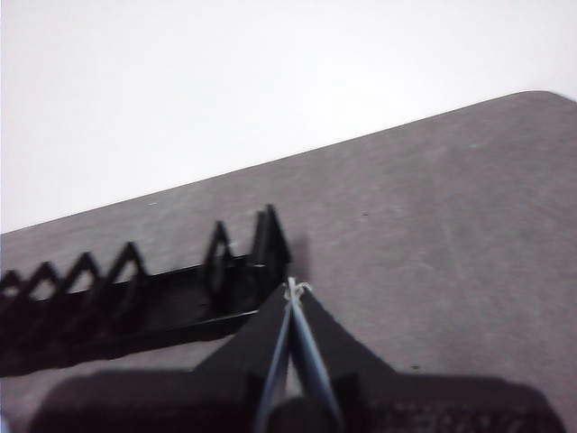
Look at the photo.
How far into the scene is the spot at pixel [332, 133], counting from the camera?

Around 29.8 inches

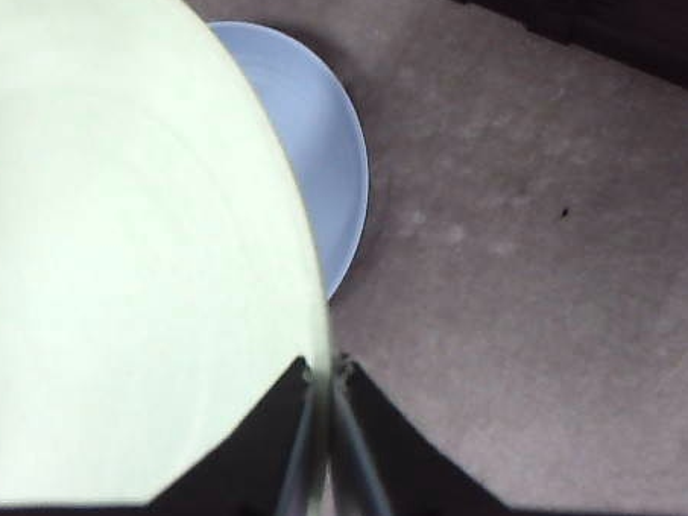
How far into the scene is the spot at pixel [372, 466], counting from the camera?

Around 3.5 inches

